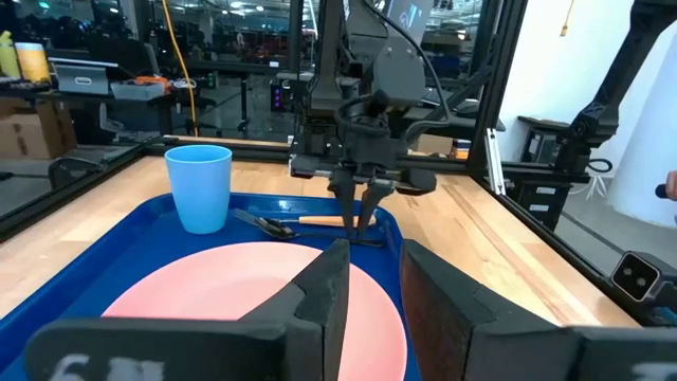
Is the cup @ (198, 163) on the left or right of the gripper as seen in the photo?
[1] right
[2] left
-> [2] left
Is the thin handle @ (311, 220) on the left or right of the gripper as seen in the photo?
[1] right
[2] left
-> [2] left
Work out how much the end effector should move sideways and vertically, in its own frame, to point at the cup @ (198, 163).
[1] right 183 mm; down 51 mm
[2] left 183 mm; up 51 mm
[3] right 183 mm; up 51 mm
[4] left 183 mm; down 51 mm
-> [4] left 183 mm; down 51 mm
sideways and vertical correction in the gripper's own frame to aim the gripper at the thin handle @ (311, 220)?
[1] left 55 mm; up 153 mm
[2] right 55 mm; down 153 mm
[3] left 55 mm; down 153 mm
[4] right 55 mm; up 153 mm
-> [3] left 55 mm; down 153 mm
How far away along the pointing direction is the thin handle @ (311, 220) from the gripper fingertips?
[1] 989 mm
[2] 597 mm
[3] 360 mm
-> [3] 360 mm
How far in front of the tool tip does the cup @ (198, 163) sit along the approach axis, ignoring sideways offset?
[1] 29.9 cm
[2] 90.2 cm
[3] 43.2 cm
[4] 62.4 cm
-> [1] 29.9 cm
